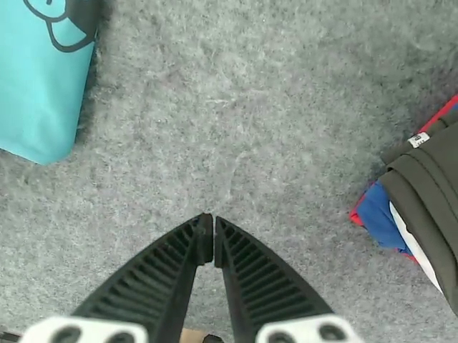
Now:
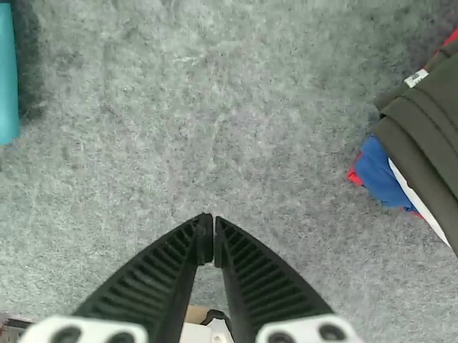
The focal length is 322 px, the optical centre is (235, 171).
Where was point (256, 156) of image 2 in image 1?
[269, 191]
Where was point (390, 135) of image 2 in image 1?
[396, 186]
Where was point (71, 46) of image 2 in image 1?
[116, 79]
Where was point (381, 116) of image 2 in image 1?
[389, 169]
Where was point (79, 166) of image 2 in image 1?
[104, 186]
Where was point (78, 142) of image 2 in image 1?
[106, 164]
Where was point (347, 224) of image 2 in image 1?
[345, 261]
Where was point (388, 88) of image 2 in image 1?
[390, 143]
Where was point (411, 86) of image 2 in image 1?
[414, 146]
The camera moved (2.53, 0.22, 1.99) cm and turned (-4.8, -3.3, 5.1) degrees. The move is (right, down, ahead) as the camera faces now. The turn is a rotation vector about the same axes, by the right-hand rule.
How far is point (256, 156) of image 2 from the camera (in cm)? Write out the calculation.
Same point in image 1: (269, 191)
Lens distortion: small
Without the rotation = (269, 191) rotated by (4.8, 3.3, -5.1) degrees = (288, 160)
Disparity in x = 288 - 256 = 32 px
Pixels from centre = 288 - 235 = 53 px
Depth = (focal length * move right - pixels from centre * move ahead) / disparity = (322 * 2.53 - 53 * 1.99) / 32 = (814.66 - 105.47) / 32 = 709.19 / 32 = 22.2 cm
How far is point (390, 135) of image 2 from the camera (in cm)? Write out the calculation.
Same point in image 1: (396, 186)
Lens distortion: small
Without the rotation = (396, 186) rotated by (4.8, 3.3, -5.1) degrees = (420, 143)
Disparity in x = 420 - 390 = 30 px
Pixels from centre = 420 - 235 = 185 px
Depth = (focal length * move right - pixels from centre * move ahead) / disparity = (322 * 2.53 - 185 * 1.99) / 30 = (814.66 - 368.15) / 30 = 446.51 / 30 = 14.9 cm
